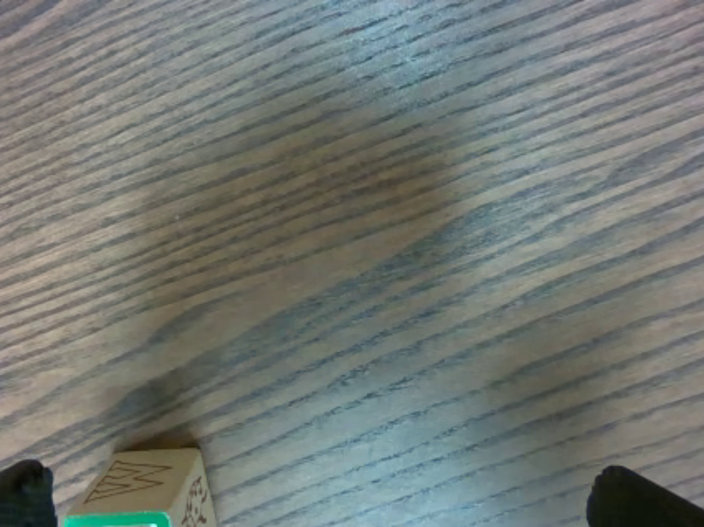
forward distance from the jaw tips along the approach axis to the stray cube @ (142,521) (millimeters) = 31
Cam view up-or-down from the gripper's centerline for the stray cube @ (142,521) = down
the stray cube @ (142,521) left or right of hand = left
